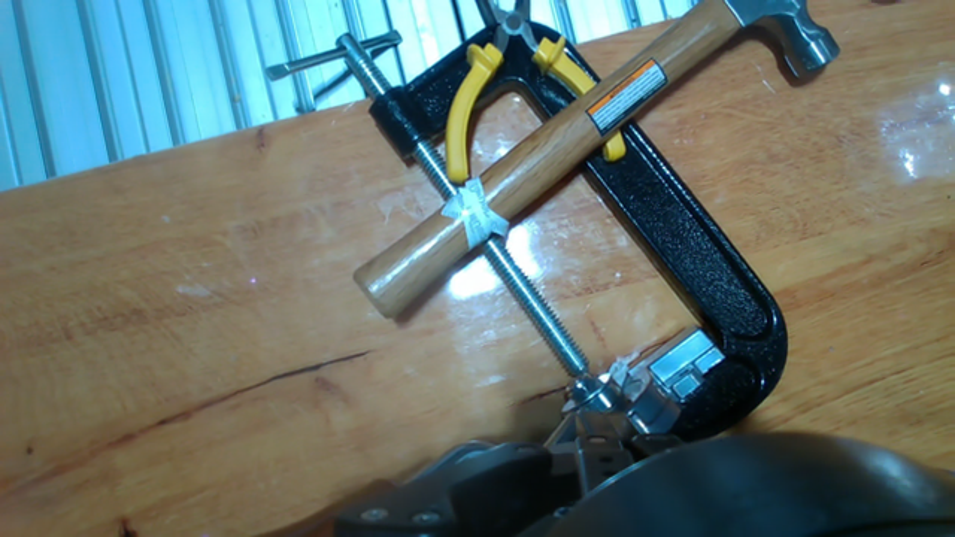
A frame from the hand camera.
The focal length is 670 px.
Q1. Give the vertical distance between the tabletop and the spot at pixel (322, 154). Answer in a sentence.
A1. Its height is 0.0 centimetres.

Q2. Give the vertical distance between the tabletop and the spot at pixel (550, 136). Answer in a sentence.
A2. Its height is 4.7 centimetres.

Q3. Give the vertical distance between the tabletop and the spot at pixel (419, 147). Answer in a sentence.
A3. It's 2.6 centimetres up.

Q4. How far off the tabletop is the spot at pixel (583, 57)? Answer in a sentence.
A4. Its height is 0.0 centimetres.

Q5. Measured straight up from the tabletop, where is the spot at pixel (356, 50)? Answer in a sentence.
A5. Its height is 2.5 centimetres.

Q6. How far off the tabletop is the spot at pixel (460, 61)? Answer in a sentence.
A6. Its height is 2.2 centimetres.

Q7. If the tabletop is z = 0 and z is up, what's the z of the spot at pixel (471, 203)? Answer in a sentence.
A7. It's 5.2 centimetres up.

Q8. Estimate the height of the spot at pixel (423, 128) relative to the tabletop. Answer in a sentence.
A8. It's 2.7 centimetres up.

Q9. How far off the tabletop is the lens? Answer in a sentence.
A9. It's 44.8 centimetres up.

